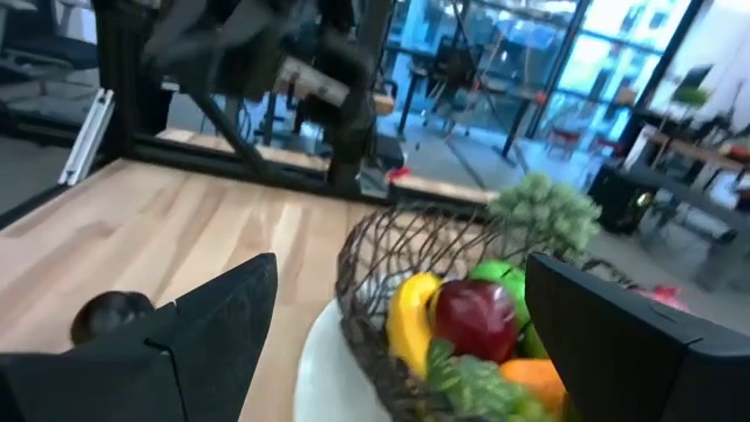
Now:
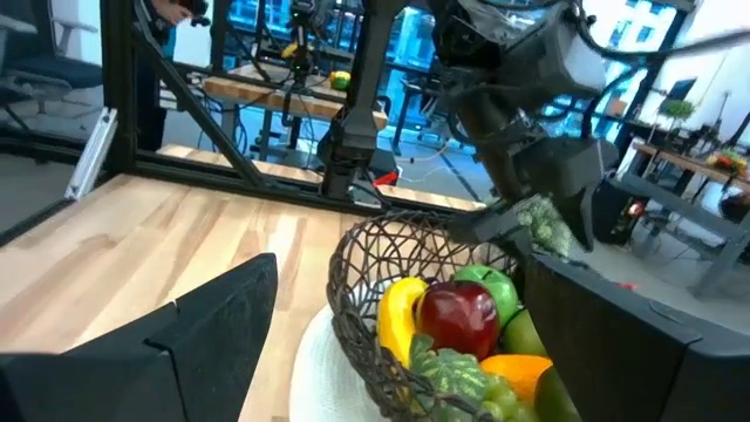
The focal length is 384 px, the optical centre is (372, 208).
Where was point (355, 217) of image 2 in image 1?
[362, 206]
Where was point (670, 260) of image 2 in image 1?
[678, 252]
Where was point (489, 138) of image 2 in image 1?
moved
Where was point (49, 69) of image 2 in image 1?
[50, 49]
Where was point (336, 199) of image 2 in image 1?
[343, 188]
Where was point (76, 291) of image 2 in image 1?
[70, 283]
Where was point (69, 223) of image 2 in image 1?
[64, 209]
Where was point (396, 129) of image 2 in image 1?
[402, 115]
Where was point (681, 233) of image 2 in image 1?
[690, 225]
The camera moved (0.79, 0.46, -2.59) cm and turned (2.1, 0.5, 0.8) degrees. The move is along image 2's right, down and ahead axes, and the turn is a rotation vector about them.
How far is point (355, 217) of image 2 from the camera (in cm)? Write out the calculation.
In image 1: (362, 206)
Lens distortion: small
With the camera's turn undone = (362, 206) rotated by (-2.1, -0.5, -0.8) degrees = (359, 220)
Shift in x = 359 - 355 = 4 px, too small to triangulate
Estimated depth ~ 68.2 cm
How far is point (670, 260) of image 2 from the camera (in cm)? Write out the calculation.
In image 1: (678, 252)
Lens distortion: small
With the camera's turn undone = (678, 252) rotated by (-2.1, -0.5, -0.8) degrees = (675, 262)
Shift in x = 675 - 670 = 5 px, too small to triangulate
Estimated depth ~ 306.4 cm
